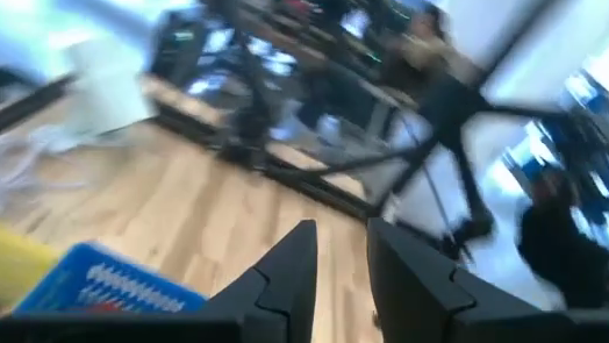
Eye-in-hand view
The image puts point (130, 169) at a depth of 68.6 cm.
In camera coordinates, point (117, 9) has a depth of 316.7 cm.
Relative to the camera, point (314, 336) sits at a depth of 60.5 cm.
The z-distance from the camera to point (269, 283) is 6.7 cm.
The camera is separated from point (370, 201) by 99.5 cm.
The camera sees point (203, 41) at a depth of 238.6 cm.
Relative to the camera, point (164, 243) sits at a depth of 59.9 cm.
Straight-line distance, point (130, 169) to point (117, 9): 309.4 cm.
